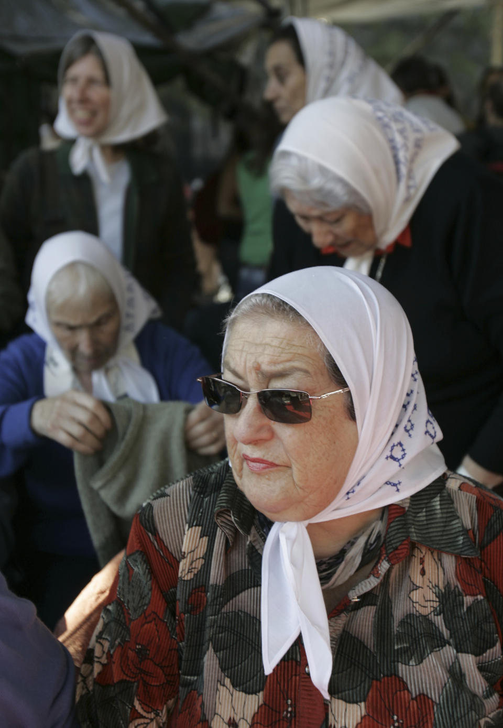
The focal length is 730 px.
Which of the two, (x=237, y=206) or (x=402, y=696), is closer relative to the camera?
(x=402, y=696)

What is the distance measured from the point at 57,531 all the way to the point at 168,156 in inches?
83.0

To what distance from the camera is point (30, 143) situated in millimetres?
6141

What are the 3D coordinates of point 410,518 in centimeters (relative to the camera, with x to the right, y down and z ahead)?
(34, 33, 158)

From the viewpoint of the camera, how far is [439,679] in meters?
1.47

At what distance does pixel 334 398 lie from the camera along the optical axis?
1471 mm

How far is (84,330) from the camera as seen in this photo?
251 centimetres

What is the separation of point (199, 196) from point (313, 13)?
2736 mm

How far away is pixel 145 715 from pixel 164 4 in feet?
20.4

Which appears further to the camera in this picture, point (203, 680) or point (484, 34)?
point (484, 34)

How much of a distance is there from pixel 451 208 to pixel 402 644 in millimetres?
1376

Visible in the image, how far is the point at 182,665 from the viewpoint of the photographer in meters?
1.58

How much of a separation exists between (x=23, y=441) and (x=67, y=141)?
73.3 inches

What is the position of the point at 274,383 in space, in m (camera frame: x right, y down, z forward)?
(0.05, 0.04, 1.48)

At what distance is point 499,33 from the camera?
918 centimetres

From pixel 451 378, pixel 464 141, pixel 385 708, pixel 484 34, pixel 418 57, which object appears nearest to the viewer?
pixel 385 708

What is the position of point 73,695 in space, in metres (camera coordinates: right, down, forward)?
(-0.36, 0.66, 1.47)

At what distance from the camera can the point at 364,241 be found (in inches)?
95.7

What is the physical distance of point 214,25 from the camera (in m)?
6.43

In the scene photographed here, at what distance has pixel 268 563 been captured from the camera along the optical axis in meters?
1.54

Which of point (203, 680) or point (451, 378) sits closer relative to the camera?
point (203, 680)

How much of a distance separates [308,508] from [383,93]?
8.49 ft

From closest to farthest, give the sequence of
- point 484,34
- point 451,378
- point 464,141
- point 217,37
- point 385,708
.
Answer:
point 385,708
point 451,378
point 464,141
point 217,37
point 484,34
